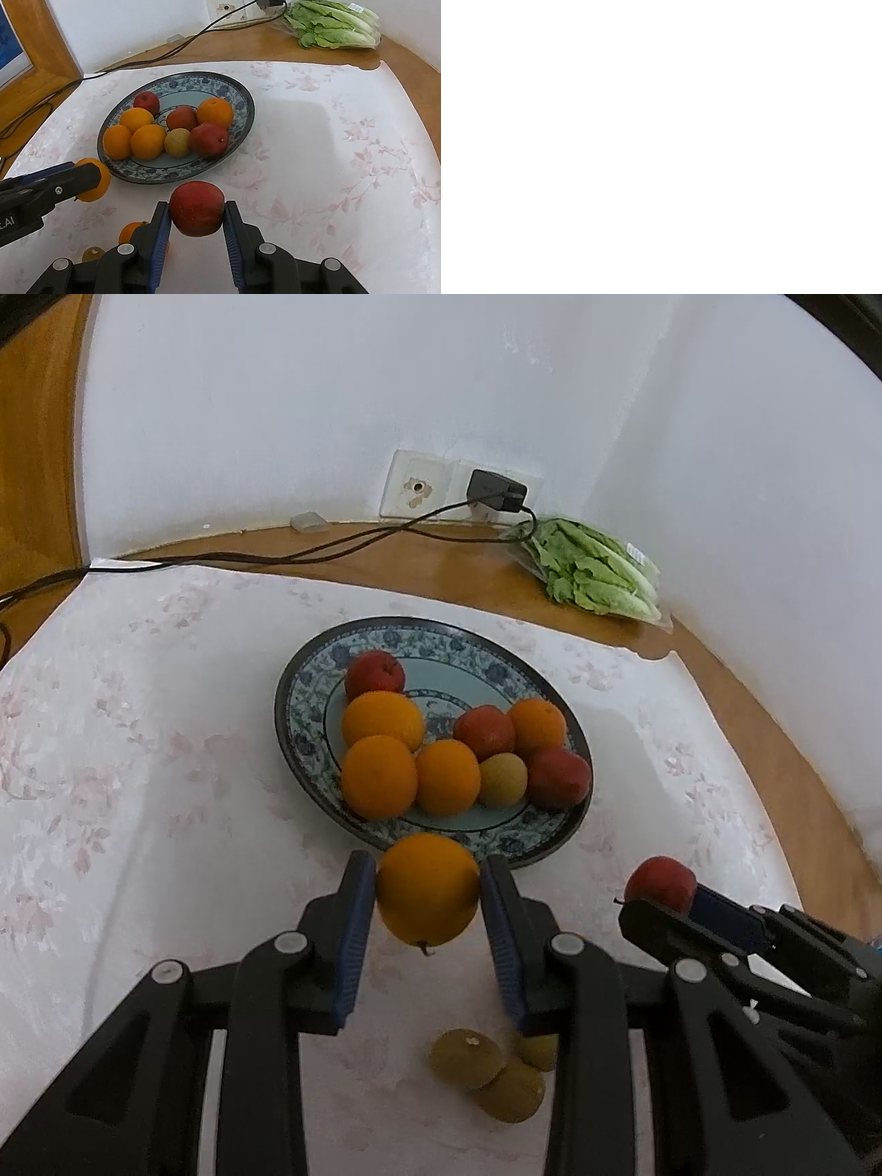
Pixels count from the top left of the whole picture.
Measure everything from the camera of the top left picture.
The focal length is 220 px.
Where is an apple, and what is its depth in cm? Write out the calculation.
Position in the image: (196, 208)
Edge pixels: (196, 180), (199, 237)
Size in pixels = sqrt((199 - 196)**2 + (237 - 180)**2) = 57 px
True size ~ 3.0 cm
Depth = focal length * true size / size in pixels = 220 * 3.0 / 57 = 11.6 cm
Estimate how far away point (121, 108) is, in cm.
27.0
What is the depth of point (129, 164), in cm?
20.6
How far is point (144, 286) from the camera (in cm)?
6.5
